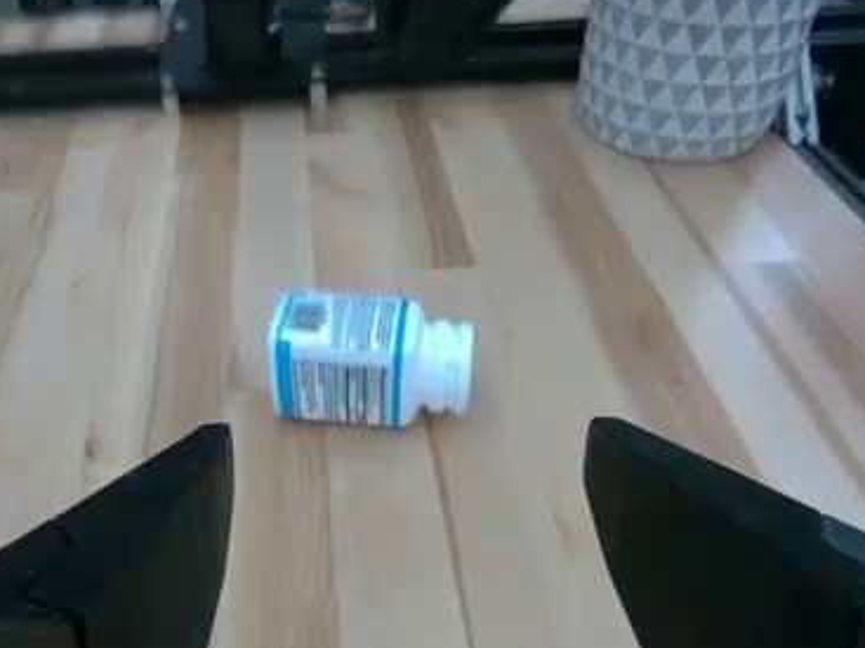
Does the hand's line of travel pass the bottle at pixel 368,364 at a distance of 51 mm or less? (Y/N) N.
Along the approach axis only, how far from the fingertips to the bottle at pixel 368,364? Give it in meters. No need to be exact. About 0.19 m.
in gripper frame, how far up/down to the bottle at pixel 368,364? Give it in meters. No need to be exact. 0.06 m down.
